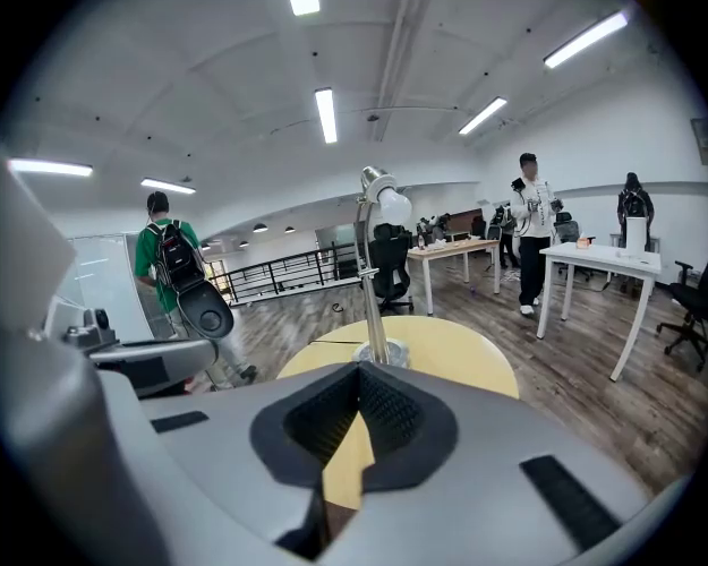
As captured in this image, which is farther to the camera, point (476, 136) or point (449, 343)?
point (476, 136)

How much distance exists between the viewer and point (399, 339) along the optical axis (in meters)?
0.519

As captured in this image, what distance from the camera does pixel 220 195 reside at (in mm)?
3494

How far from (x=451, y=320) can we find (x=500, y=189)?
3.841 m

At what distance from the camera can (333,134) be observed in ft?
7.162

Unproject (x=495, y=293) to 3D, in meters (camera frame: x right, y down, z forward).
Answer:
(1.998, 0.163, 2.001)

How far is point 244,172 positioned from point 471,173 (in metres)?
5.808

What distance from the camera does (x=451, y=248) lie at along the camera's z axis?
184.7 cm

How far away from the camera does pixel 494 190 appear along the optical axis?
3.203 metres

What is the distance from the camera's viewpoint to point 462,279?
2.850 m

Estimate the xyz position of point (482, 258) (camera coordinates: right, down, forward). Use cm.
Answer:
(343.0, -64.0, 391.6)

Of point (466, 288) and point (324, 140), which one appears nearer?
point (466, 288)

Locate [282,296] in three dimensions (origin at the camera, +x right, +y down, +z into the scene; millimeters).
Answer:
(-1823, 337, 4190)

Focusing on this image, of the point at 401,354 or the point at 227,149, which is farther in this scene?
the point at 227,149

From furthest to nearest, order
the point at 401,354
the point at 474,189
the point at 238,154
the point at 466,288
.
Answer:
the point at 474,189 → the point at 238,154 → the point at 466,288 → the point at 401,354

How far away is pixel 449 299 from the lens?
2.229 m

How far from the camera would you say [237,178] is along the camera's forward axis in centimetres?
338.7

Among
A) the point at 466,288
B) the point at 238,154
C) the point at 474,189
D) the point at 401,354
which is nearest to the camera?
the point at 401,354

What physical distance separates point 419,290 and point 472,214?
3.535 metres

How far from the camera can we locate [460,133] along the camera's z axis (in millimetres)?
2237

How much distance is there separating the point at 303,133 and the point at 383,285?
3.573 meters

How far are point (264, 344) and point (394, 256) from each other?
194.4 centimetres

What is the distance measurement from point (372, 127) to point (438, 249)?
3172 millimetres
